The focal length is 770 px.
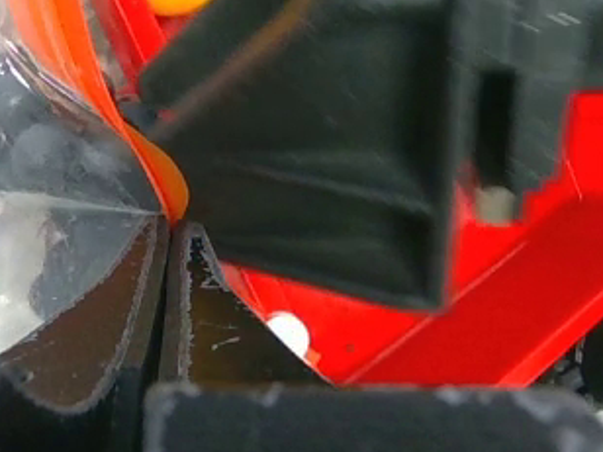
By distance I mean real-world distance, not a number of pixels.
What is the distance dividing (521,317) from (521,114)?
12.44 inches

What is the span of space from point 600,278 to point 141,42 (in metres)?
0.30

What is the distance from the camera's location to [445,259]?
0.485 ft

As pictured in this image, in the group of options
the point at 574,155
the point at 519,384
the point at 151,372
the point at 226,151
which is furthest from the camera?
the point at 574,155

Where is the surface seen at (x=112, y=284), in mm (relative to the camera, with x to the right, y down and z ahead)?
(-26, 8, 105)

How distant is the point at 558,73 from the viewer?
0.469 feet

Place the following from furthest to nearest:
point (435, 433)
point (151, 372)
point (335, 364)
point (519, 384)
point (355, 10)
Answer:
point (335, 364) > point (519, 384) > point (355, 10) > point (151, 372) > point (435, 433)

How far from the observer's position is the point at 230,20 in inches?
7.74

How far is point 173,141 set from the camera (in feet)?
0.50

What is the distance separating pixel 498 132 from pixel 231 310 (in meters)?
0.08

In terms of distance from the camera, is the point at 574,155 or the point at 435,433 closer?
the point at 435,433

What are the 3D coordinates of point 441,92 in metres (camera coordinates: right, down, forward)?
(0.024, -0.023, 0.133)

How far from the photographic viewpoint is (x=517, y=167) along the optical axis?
156mm

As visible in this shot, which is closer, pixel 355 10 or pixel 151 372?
pixel 151 372

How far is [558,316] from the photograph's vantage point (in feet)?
1.43

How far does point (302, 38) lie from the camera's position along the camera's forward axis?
134 millimetres

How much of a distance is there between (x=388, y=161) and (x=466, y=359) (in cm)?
30.2

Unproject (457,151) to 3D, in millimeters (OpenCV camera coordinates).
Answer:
(27, -13, 136)

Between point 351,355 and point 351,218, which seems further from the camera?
point 351,355

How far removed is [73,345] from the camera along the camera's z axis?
85 mm

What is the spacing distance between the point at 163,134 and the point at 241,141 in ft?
0.05

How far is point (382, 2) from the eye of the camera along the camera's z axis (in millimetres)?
125

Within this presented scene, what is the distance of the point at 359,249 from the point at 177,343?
76 mm
